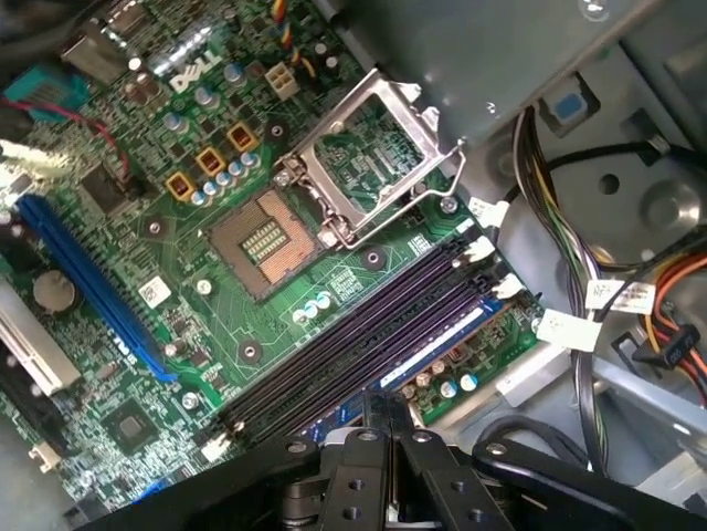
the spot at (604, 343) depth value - 21 centimetres.
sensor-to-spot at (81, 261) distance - 20 centimetres.
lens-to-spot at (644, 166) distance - 21 centimetres.
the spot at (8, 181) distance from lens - 21 centimetres.
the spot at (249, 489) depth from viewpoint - 9 centimetres.
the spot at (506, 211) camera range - 21 centimetres.
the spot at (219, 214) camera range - 21 centimetres.
